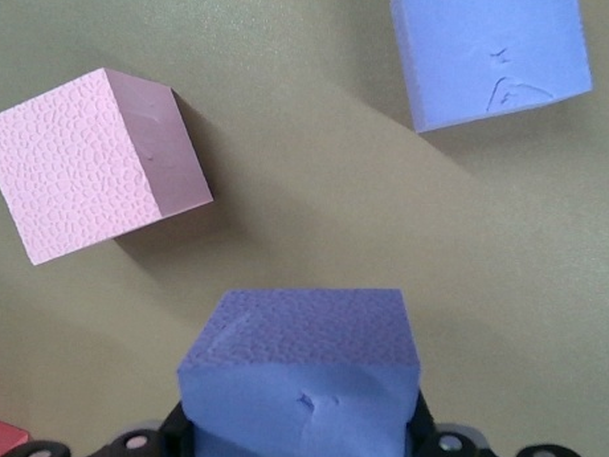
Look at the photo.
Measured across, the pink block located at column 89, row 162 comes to 0.083 metres.
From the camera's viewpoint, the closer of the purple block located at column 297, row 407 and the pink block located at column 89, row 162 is the purple block.
